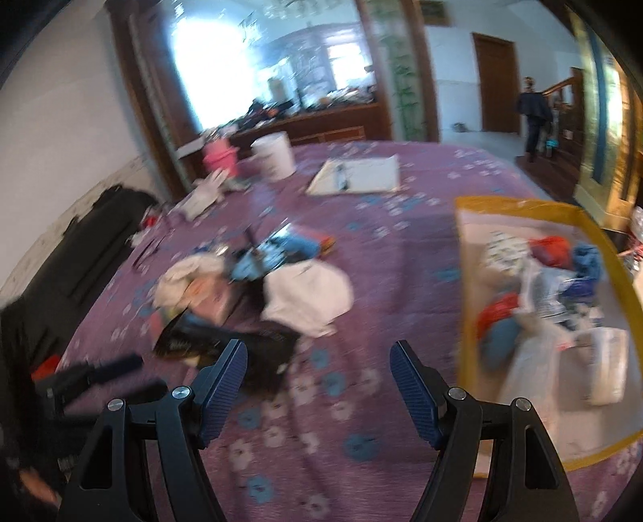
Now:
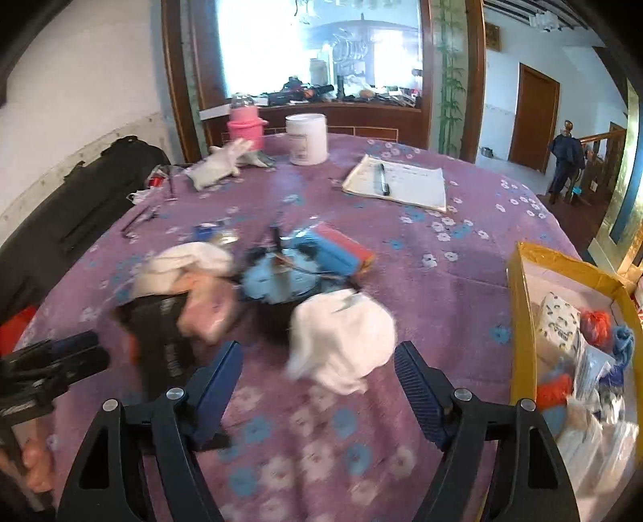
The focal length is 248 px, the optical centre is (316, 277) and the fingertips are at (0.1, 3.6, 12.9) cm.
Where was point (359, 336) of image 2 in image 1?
[318, 290]
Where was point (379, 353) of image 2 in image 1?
[337, 301]
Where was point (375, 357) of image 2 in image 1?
[334, 305]
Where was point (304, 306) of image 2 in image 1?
[271, 275]
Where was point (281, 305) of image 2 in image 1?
[259, 280]
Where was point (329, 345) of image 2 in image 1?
[295, 299]
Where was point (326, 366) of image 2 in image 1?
[297, 317]
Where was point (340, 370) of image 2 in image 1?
[309, 319]
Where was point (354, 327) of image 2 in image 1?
[313, 284]
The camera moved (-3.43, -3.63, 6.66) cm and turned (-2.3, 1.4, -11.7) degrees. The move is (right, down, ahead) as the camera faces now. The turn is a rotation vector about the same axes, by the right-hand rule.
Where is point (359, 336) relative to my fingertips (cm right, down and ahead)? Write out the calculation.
Same point in image 1: (318, 290)
Lens distortion: small
Corrected for the turn = (318, 290) rotated by (2.3, -1.4, 11.7) degrees = (310, 280)
Disparity in y = 280 - 336 = -56 px
Pixels from centre = 280 - 277 = 3 px
Depth = (focal length × move down - pixels from centre × move ahead) / disparity = (248 × (-3.63) - 3 × 6.66) / (-56) = (-900.24 - 19.98) / (-56) = -920.22 / (-56) = 16.4 cm
Right of the camera ≈ 2.9 cm
Down from the camera ≈ 4.1 cm
Offset = (right, down, depth) - fingertips = (2.9, 4.1, 16.4) - (0.1, 3.6, 12.9) = (2.8, 0.5, 3.5) cm
Between the fingers? no
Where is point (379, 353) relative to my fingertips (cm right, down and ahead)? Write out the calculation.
Same point in image 1: (337, 301)
Lens distortion: small
Corrected for the turn = (337, 301) rotated by (2.3, -1.4, 11.7) degrees = (327, 294)
Disparity in y = 294 - 353 = -59 px
Pixels from centre = 294 - 277 = 17 px
Depth = (focal length × move down - pixels from centre × move ahead) / disparity = (248 × (-3.63) - 17 × 6.66) / (-59) = (-900.24 - 113.22) / (-59) = -1013.46 / (-59) = 17.2 cm
Right of the camera ≈ 4.6 cm
Down from the camera ≈ 5.6 cm
Offset = (right, down, depth) - fingertips = (4.6, 5.6, 17.2) - (0.1, 3.6, 12.9) = (4.5, 2.0, 4.3) cm
Between the fingers? no
